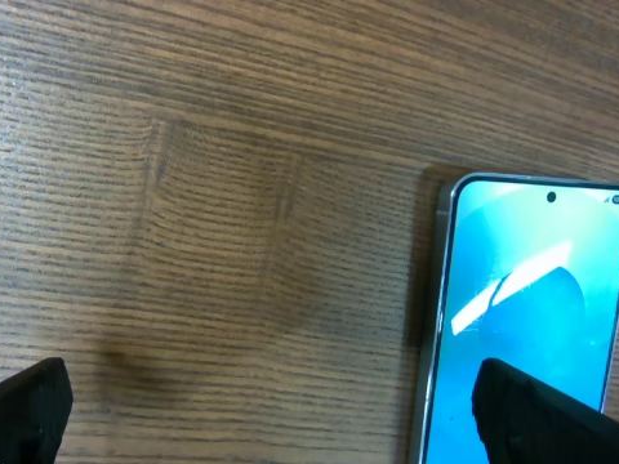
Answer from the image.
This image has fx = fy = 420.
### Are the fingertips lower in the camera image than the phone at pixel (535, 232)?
Yes.

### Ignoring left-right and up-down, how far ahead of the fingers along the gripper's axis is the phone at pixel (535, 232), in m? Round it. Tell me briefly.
Close to 0.05 m.

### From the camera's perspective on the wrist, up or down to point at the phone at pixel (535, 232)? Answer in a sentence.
Move the hand up.

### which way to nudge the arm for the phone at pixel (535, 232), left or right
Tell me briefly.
Right, that's it.

